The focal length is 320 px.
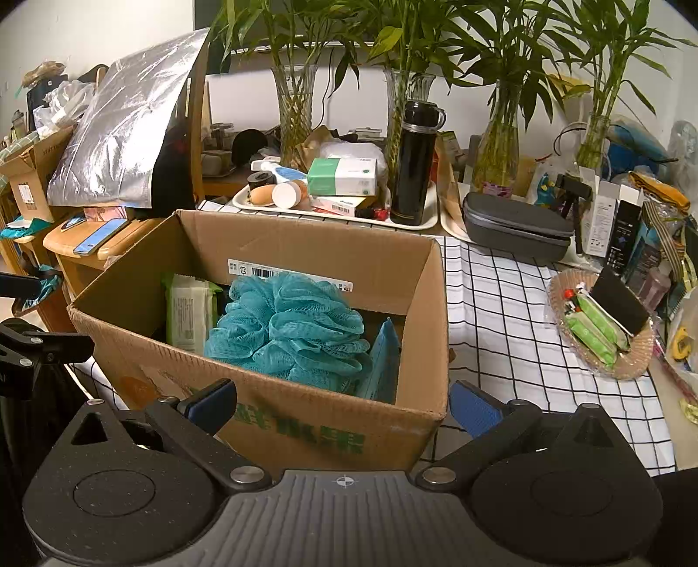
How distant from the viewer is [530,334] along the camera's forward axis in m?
0.405

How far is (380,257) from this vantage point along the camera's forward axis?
0.277 metres

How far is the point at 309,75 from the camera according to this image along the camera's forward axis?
0.602m

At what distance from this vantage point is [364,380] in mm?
239

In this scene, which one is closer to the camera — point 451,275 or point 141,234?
point 451,275

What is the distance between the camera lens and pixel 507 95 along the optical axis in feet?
1.740

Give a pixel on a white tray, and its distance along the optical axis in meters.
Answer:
(431, 213), 0.632 meters

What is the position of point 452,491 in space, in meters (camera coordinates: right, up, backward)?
(0.020, -0.036, -0.052)

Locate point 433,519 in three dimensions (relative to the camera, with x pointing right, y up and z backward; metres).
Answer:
(0.015, -0.036, -0.044)

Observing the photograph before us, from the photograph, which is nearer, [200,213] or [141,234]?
[200,213]

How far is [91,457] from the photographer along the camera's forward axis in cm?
4.8

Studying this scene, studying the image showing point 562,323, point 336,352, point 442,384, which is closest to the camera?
point 442,384

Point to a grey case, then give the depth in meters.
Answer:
[514, 227], 0.489 meters

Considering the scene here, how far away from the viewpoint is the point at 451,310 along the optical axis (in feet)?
1.433

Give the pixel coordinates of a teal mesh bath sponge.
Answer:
(292, 331)

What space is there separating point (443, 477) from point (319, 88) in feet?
4.393

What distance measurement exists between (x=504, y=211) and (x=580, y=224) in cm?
22.7

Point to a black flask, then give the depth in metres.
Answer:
(412,164), 0.531 metres

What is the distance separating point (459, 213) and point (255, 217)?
16.65 inches

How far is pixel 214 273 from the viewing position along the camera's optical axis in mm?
329

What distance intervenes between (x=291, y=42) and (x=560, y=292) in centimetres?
71.4

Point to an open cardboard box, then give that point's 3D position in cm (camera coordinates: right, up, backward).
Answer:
(305, 244), at (-3.6, 5.2, -28.8)
